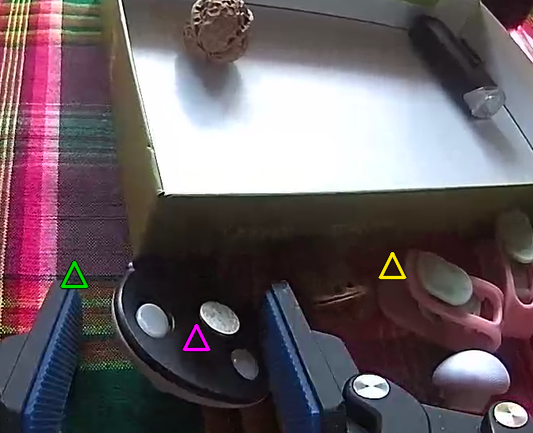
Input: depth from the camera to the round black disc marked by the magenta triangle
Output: 11.0 centimetres.
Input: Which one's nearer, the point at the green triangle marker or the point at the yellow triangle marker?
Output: The point at the green triangle marker.
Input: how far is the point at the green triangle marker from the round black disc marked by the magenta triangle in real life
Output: 4.2 centimetres.
